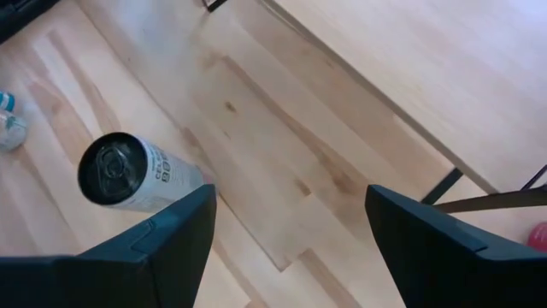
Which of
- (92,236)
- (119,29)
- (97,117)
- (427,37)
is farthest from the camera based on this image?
(119,29)

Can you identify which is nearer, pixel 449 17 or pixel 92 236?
pixel 449 17

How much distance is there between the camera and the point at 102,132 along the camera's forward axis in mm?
391

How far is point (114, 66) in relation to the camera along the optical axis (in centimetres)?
42.0

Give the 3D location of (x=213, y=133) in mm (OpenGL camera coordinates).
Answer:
(-77, 27, -368)

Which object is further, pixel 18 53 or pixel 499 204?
pixel 18 53

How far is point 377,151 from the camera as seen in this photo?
334 mm

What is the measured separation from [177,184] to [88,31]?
1.225 feet

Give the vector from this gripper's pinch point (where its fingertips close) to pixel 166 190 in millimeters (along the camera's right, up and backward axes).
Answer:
(-96, -11, -115)

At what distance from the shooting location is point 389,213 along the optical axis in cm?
9.0

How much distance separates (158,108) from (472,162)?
0.364 m

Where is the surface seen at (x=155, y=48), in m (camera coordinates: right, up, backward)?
(-0.176, 0.158, -0.419)

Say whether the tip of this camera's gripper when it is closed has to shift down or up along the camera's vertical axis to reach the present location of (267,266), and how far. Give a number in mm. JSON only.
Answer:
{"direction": "down", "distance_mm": 110}

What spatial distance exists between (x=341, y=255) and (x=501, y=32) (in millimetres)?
244

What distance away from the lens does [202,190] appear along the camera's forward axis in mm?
99

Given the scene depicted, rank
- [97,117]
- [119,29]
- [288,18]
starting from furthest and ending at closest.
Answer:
[119,29] > [97,117] > [288,18]

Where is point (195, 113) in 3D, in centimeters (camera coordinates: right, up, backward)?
(-10.4, 5.4, -38.0)

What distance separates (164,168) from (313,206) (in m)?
0.178

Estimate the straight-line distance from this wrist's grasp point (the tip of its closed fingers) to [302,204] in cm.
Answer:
22.5

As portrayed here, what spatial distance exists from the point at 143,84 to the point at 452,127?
38.7 centimetres

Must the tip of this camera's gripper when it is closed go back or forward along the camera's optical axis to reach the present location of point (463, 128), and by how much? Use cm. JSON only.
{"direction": "forward", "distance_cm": 7.4}

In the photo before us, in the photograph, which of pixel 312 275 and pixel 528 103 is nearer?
pixel 528 103

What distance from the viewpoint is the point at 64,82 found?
1.391 feet

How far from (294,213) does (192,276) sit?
0.253 meters

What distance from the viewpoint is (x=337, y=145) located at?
34.2 cm

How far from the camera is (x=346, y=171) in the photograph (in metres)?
0.332

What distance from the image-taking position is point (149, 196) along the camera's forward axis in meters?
0.208
